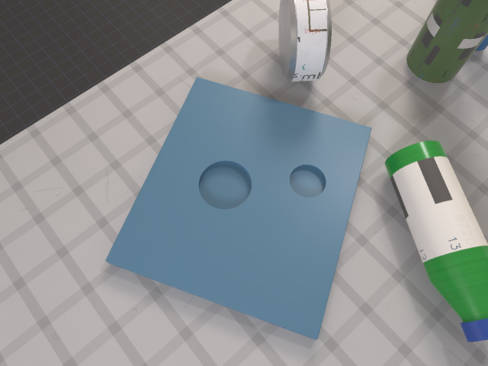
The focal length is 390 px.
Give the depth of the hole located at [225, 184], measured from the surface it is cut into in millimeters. 7
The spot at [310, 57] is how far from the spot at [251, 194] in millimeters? 130
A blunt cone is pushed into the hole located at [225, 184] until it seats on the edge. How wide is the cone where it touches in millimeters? 46
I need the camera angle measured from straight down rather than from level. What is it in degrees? 24
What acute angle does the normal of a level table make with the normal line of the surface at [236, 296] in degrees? 0
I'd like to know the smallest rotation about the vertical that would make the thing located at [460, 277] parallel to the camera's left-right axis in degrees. 79
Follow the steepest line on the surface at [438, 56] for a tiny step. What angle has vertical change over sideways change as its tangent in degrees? 90
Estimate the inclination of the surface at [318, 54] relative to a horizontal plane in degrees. 68
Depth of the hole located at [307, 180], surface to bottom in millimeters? 7
